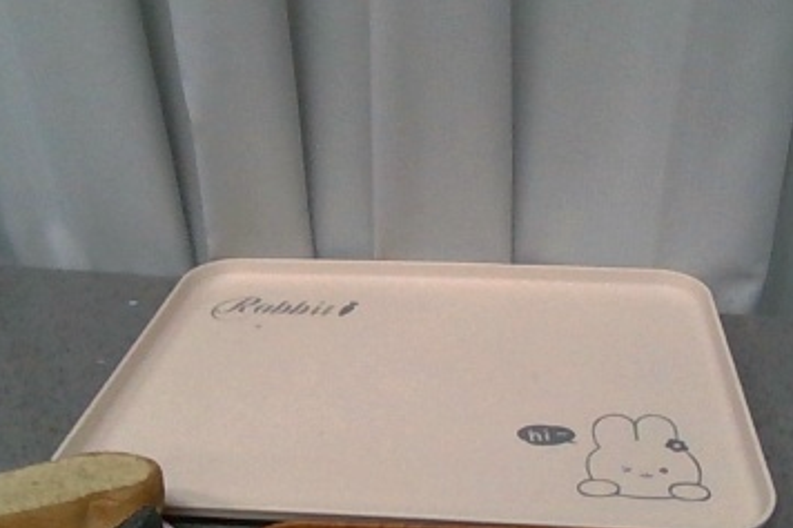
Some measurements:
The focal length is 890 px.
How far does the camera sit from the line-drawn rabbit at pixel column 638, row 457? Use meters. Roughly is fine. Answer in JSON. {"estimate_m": 0.49}
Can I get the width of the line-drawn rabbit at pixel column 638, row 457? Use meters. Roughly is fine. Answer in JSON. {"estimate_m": 0.06}
